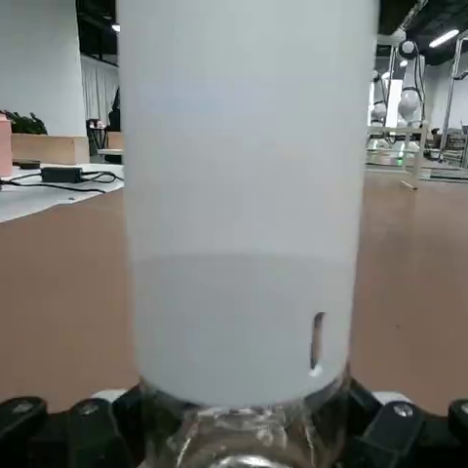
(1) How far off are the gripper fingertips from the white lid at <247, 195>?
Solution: 100 mm
